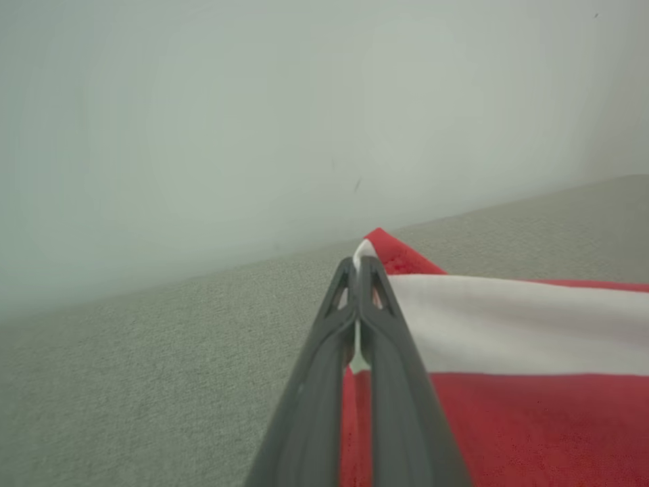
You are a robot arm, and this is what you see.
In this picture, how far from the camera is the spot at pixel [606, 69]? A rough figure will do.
490 mm

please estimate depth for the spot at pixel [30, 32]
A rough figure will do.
303 mm

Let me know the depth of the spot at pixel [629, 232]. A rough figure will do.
326 mm

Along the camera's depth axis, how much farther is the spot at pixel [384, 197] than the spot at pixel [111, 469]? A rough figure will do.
335 mm

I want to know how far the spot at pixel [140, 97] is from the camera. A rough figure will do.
350 mm

